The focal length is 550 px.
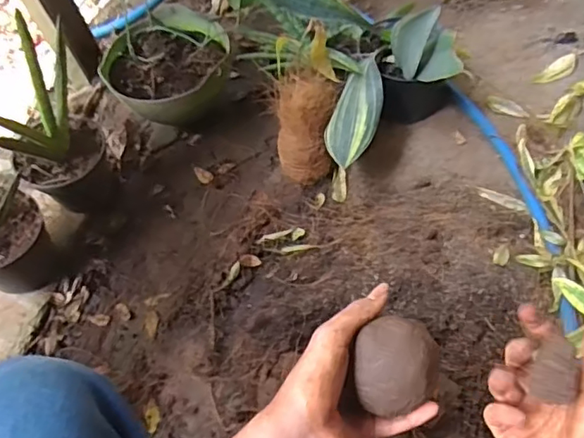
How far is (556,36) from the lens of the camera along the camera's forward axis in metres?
0.927

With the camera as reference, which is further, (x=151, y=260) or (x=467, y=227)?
(x=151, y=260)

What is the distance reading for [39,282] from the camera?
2.624 ft

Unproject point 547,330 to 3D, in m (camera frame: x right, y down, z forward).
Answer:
(0.181, 0.079, 0.379)

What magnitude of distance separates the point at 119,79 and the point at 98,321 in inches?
14.56

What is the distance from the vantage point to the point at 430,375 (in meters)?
0.360

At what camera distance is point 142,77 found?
88.0 centimetres

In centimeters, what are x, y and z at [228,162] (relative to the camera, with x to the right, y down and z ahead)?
(-9.8, -8.9, 87.9)

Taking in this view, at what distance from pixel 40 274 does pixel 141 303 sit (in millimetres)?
157

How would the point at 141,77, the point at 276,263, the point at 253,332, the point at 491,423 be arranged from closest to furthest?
the point at 491,423, the point at 253,332, the point at 276,263, the point at 141,77

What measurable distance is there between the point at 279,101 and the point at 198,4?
0.446 m

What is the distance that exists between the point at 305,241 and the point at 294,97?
0.647ft

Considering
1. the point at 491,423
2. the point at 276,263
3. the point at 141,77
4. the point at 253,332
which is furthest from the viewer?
the point at 141,77

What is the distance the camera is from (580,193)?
2.348 ft

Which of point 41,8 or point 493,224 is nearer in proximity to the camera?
point 493,224

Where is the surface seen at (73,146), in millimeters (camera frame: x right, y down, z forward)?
(-316, -105, 829)

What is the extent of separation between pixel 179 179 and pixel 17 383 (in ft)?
1.890

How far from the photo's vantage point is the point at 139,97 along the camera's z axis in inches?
34.35

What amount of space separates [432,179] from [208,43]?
0.415m

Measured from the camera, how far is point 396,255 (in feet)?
2.217

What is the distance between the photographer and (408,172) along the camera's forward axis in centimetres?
81.7

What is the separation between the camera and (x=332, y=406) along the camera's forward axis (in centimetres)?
33.6

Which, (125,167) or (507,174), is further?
(125,167)
